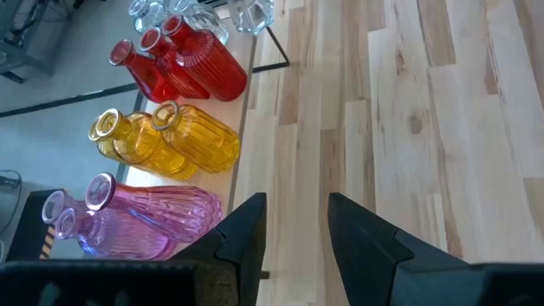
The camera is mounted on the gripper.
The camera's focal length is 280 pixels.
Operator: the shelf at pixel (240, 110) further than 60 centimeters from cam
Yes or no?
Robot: no
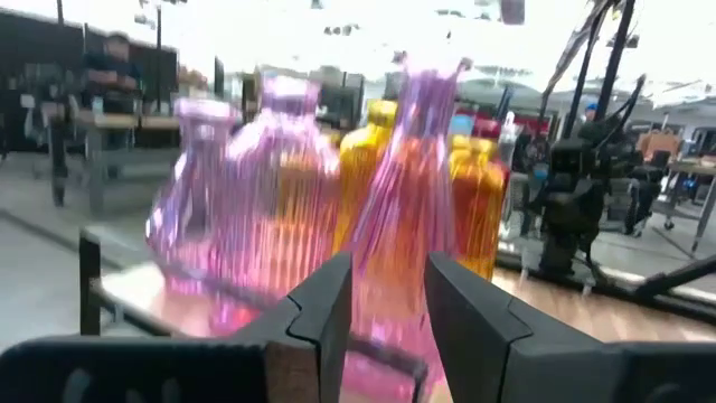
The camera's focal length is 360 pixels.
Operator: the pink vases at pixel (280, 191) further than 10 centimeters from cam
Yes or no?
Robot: yes
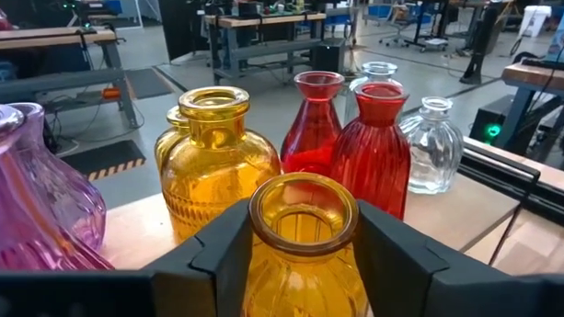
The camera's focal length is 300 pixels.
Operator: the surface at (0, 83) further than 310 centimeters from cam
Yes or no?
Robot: no
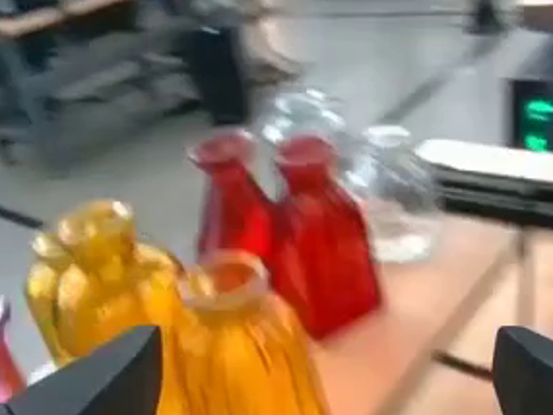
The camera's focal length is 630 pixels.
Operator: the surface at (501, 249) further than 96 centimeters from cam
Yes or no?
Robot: no
